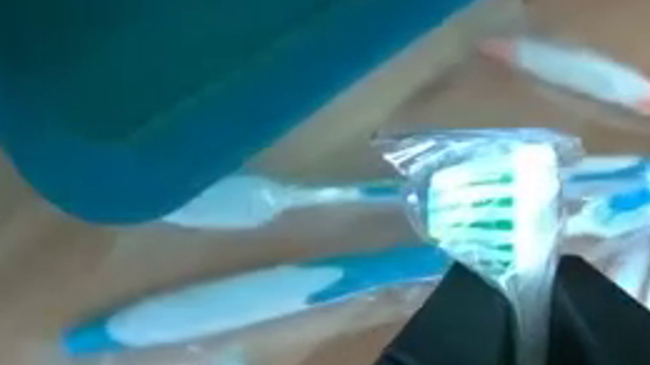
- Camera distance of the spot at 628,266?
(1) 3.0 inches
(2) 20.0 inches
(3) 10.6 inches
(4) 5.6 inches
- 3
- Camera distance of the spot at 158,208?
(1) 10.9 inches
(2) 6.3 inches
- 2
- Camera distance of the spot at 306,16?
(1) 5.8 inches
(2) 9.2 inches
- 2
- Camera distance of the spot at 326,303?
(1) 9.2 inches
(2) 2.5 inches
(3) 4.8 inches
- 1
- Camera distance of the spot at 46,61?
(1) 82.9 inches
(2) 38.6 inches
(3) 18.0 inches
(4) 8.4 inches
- 4
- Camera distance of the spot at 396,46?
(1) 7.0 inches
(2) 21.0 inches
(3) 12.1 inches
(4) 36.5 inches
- 1
